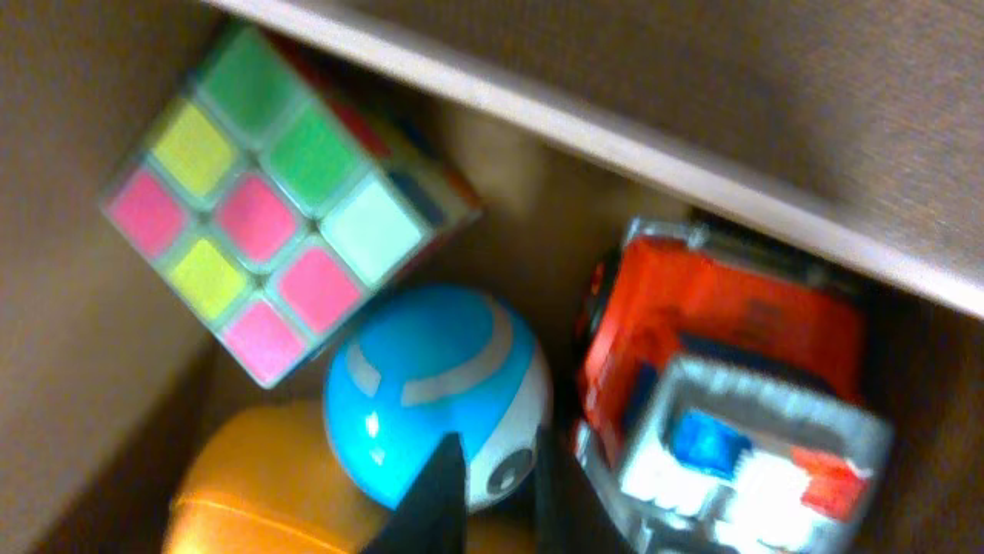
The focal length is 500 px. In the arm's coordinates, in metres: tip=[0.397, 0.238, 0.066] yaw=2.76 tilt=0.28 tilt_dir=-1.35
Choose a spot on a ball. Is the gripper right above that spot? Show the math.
Ball: at (438, 367)
Where the gripper would land: (506, 394)
Offset right in the image ≈ -0.017 m
Offset up in the image ≈ 0.007 m
Image right, in the arm's axes = (cos(yaw), sin(yaw)) = (cos(2.76), sin(2.76)) = (-0.928, 0.372)
Image up, in the arm's axes = (-sin(yaw), cos(yaw)) = (-0.372, -0.928)
Move = offset right × image right + offset up × image up = -0.017 × (-0.928, 0.372) + 0.007 × (-0.372, -0.928) = (0.013, -0.013) m
Goal = tip + move = (0.397, 0.238) + (0.013, -0.013) = (0.410, 0.225) m
Distance to move = √(0.013² + (-0.013)²) = 0.018 m
Lined up (within 0.02 m)? 0.018 < 0.02, so yes
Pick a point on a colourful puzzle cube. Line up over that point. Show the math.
Colourful puzzle cube: at (282, 199)
Where the gripper would land: (506, 394)
Offset right in the image ≈ -0.053 m
Offset up in the image ≈ 0.048 m
Image right, in the arm's axes = (cos(yaw), sin(yaw)) = (cos(2.76), sin(2.76)) = (-0.928, 0.372)
Image up, in the arm's axes = (-sin(yaw), cos(yaw)) = (-0.372, -0.928)
Move = offset right × image right + offset up × image up = -0.053 × (-0.928, 0.372) + 0.048 × (-0.372, -0.928) = (0.031, -0.064) m
Goal = tip + move = (0.397, 0.238) + (0.031, -0.064) = (0.428, 0.174) m
Distance to move = √(0.031² + (-0.064)²) = 0.071 m
Lined up already (within 0.02 m)? 0.071 ≥ 0.02, so no
